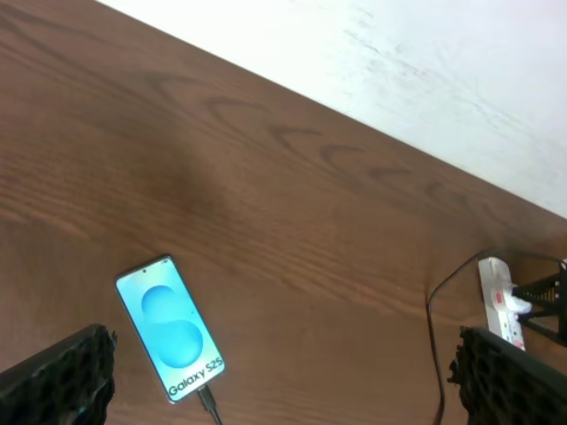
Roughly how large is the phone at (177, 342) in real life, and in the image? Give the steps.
Actual span ≈ 14.5 cm
Edges: (140, 268), (199, 386)
Span in pixels = √((199 − 140)² + (386 − 268)²) = 132 px
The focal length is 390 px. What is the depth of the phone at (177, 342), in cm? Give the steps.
Depth = focal length × actual span / span in pixels = 390 × 14.5 / 132 = 42.8 cm
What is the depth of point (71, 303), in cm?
39.2
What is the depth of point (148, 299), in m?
0.422
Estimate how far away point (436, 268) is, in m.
0.668
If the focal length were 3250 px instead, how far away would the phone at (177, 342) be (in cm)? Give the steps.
Depth = focal length × actual span / span in pixels = 3250 × 14.5 / 132 = 357.0 cm
